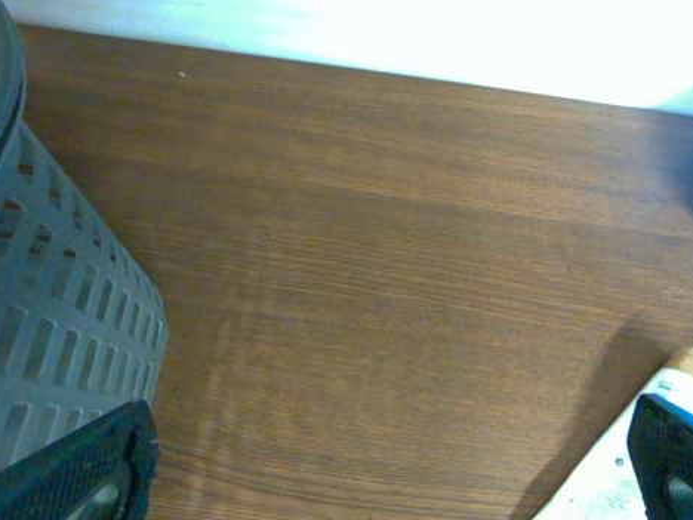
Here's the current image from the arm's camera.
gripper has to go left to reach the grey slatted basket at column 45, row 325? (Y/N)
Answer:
Y
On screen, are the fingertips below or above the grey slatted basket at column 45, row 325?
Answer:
below
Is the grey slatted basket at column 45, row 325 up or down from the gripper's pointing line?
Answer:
down
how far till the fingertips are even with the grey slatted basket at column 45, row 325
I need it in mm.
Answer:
around 114 millimetres
